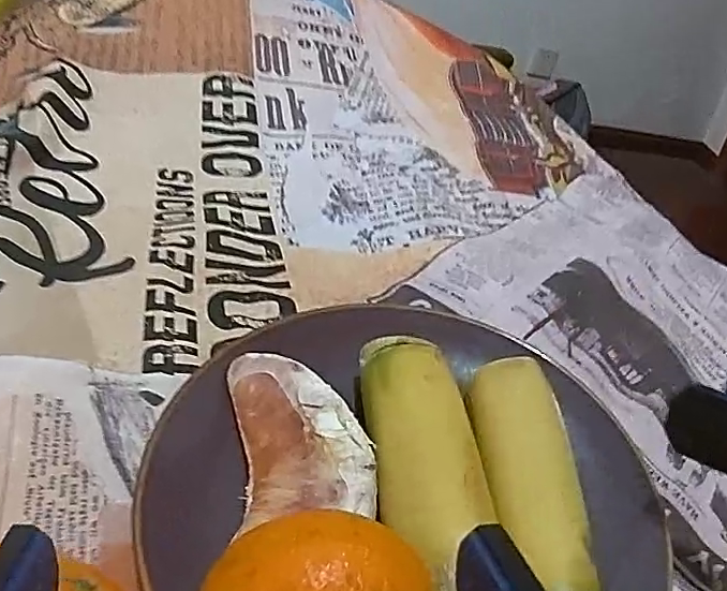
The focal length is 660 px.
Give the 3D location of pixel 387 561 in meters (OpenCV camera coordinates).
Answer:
(0.007, 0.064, 0.151)

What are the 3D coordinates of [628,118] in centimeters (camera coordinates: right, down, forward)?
(90.9, -60.6, 206.0)

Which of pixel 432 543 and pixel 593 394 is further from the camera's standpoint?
pixel 593 394

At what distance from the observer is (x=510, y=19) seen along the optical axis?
1.673m

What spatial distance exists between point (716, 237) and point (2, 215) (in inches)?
79.68

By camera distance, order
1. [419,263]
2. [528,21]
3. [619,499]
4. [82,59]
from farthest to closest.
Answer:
1. [528,21]
2. [82,59]
3. [419,263]
4. [619,499]

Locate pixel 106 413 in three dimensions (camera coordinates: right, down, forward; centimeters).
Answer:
(-9.4, 4.3, 22.6)

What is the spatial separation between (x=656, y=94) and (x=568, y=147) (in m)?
1.756

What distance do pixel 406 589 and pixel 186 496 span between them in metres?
0.090

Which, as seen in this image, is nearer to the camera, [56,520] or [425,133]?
[56,520]

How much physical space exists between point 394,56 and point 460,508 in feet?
1.662

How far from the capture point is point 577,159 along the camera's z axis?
1.822ft

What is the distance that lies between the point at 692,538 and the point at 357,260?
220 millimetres

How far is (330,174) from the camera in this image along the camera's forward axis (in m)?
0.446

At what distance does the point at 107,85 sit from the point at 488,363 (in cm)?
36.7

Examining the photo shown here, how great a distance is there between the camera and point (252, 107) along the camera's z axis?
0.485 metres

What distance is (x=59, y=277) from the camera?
295 millimetres

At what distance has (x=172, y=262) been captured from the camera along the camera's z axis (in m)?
0.312

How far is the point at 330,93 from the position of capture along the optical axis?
0.536 m

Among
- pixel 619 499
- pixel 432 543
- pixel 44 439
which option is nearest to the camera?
pixel 432 543

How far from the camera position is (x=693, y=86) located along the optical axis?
2.037m

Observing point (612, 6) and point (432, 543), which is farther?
point (612, 6)

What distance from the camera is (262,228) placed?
1.236ft
